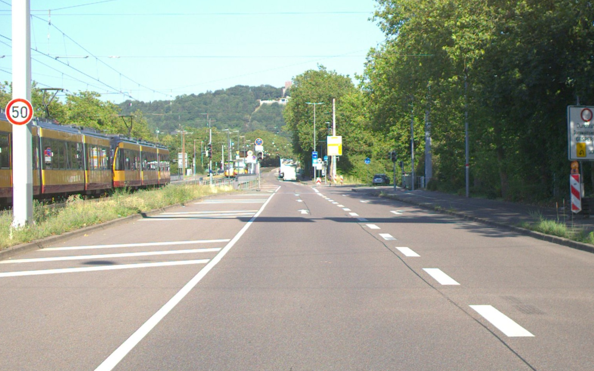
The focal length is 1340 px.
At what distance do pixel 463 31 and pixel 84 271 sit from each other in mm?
36728

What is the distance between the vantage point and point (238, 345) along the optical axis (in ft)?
38.1

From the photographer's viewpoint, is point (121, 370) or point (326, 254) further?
point (326, 254)

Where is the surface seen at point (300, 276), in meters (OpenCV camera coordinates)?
(0.06, 1.30, 19.29)

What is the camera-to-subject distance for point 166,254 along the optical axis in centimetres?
2406

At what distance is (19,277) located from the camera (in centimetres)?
1836

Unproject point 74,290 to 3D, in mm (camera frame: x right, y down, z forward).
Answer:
(-2753, 1294, 16669)

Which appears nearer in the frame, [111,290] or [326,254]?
[111,290]

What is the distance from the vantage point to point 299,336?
12202 mm

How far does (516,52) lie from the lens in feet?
175

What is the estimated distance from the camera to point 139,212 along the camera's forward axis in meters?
40.0

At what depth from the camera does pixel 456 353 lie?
1122 cm

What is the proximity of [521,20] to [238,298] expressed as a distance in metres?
30.9

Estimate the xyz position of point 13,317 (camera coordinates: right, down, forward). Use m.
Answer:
(-2.87, 1.33, 13.65)

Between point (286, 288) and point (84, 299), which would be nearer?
point (84, 299)

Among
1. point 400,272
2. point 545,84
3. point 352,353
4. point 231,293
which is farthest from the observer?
point 545,84

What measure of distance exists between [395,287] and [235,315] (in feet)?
13.2

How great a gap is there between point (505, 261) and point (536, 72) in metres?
20.9

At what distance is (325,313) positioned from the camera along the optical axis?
14357 millimetres

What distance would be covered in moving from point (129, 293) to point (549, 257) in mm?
9966

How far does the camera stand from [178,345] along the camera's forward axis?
11626mm

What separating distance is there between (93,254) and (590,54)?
76.8 ft

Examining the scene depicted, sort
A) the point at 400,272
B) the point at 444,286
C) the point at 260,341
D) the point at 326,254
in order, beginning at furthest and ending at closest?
1. the point at 326,254
2. the point at 400,272
3. the point at 444,286
4. the point at 260,341
